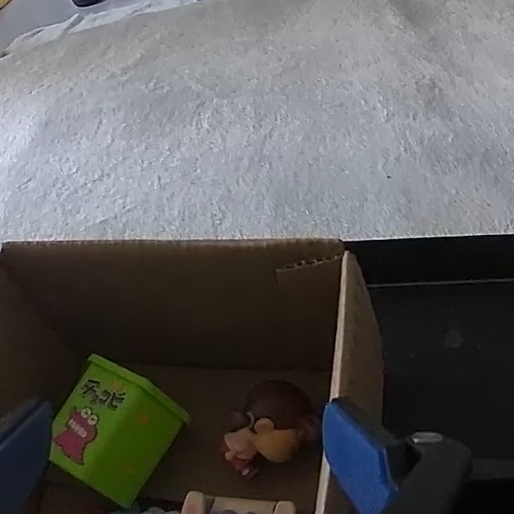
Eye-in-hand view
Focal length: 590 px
If you ran np.flipud on the photo, which side would the green carton at 115,427 appear on, left or right?
left

Swinging the camera to the right, is the green carton at 115,427 lost from view later or earlier than the middle of the current shot?
earlier

